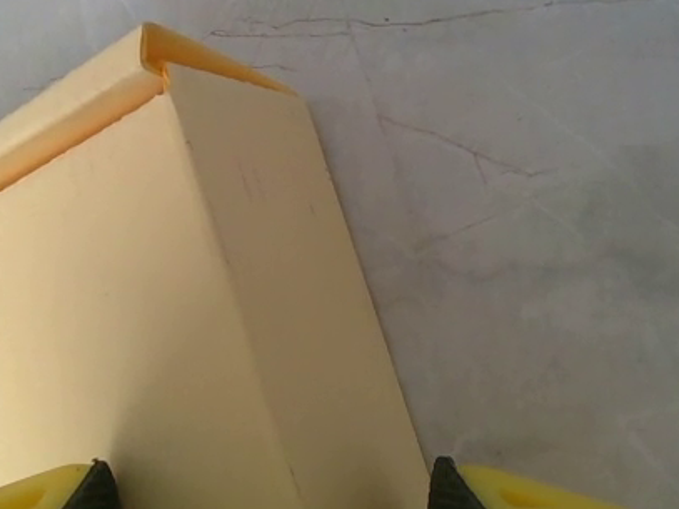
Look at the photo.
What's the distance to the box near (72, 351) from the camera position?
8.9 cm
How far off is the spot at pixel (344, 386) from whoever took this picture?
9.3 cm
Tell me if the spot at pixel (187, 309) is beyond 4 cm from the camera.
yes
